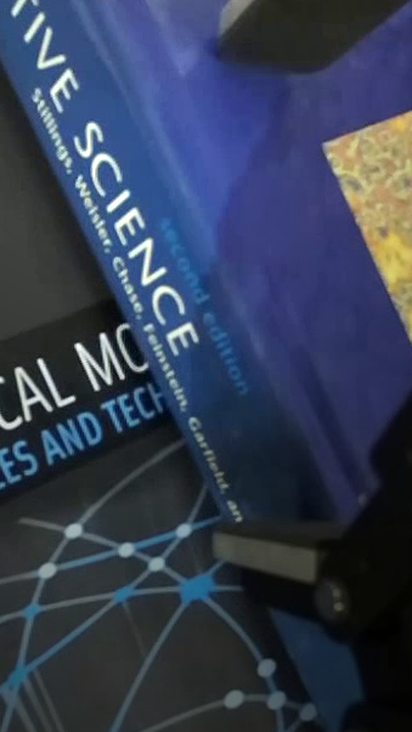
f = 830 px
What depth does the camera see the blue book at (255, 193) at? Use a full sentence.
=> The distance from the camera to the blue book at (255, 193) comes out to 6.1 inches.
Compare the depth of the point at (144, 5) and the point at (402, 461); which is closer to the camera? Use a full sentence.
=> Checking the point at (144, 5) against the point at (402, 461), the one with less depth is the point at (402, 461).
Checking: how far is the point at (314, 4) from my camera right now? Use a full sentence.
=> The z-distance from the camera to the point at (314, 4) is 5.6 inches.
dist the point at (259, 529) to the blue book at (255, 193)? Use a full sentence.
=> The distance separating the point at (259, 529) and the blue book at (255, 193) is roughly 2.4 inches.
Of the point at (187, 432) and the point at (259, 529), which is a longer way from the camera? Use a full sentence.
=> Seen from the camera, of the point at (187, 432) and the point at (259, 529) the further one is the point at (187, 432).
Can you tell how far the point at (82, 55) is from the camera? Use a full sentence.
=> Along the camera's viewing axis, the point at (82, 55) is 6.0 inches out.
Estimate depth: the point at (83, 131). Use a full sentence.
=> The point at (83, 131) has a depth from the camera of 6.3 inches.
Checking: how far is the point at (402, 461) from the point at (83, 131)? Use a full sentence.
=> From the point at (402, 461) to the point at (83, 131) it is 3.8 inches.
